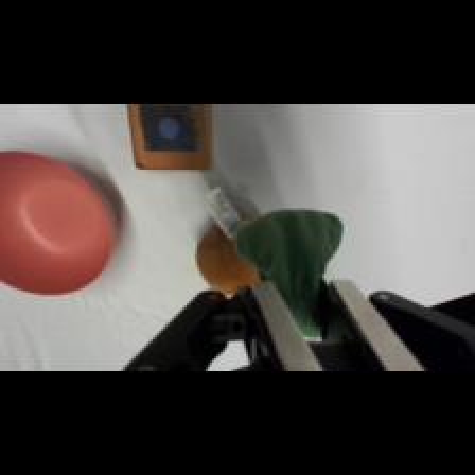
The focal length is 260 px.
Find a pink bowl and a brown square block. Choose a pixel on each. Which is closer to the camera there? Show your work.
Pink bowl: at (56, 234), depth ≈ 34.9 cm
Brown square block: at (164, 136), depth ≈ 28.5 cm
Depths: 28.5 < 34.9
Closer: brown square block
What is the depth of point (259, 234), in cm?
13.8
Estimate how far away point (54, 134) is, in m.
0.311
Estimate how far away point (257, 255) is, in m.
0.135
